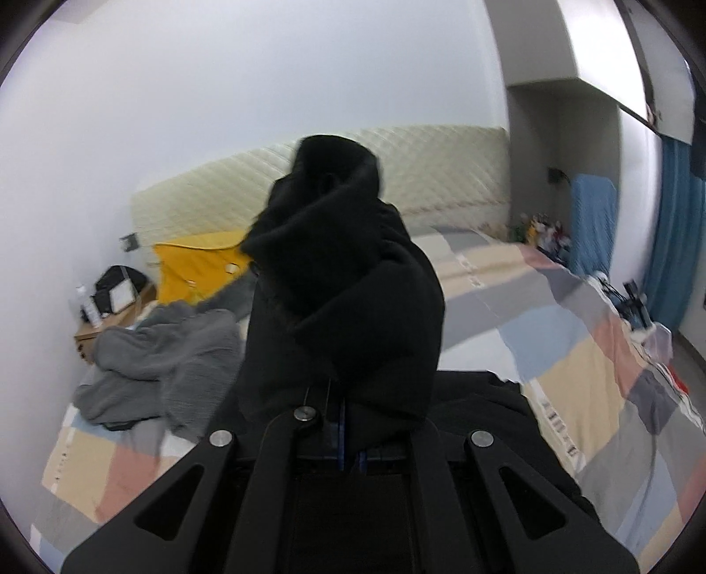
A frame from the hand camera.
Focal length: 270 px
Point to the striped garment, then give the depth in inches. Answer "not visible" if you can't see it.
not visible
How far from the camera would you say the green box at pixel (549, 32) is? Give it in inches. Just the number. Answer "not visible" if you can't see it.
not visible
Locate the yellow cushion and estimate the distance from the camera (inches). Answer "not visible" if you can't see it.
(199, 265), 34.4 in
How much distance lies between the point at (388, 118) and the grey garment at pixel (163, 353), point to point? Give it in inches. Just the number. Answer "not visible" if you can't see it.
43.1
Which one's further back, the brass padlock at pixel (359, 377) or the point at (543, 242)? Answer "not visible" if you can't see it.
not visible
